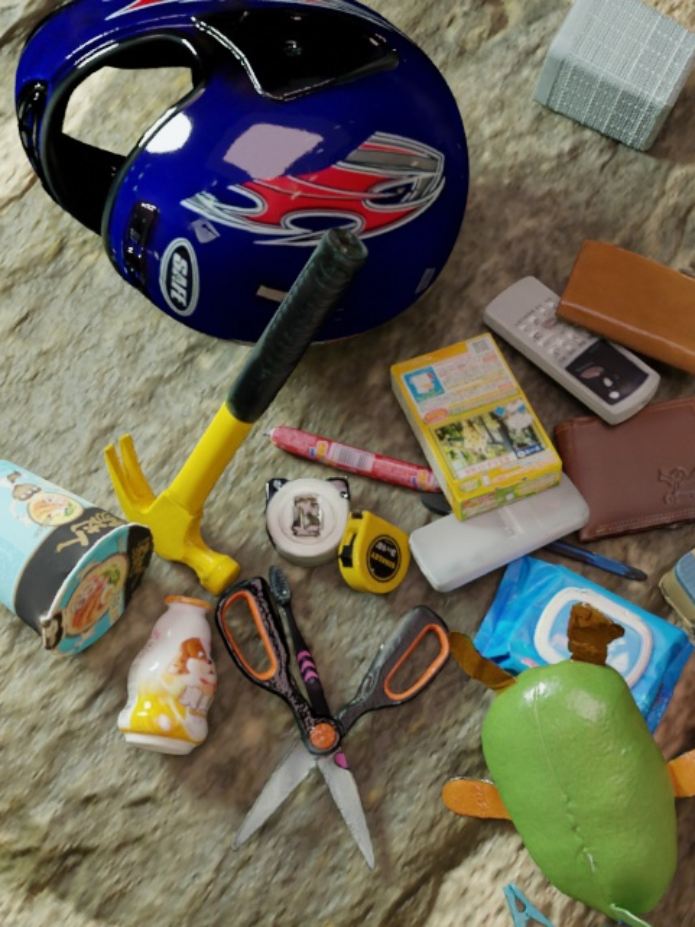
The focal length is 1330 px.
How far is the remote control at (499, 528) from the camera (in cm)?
100.6
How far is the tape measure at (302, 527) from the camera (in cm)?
100.4
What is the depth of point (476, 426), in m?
1.007
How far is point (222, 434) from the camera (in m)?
0.897
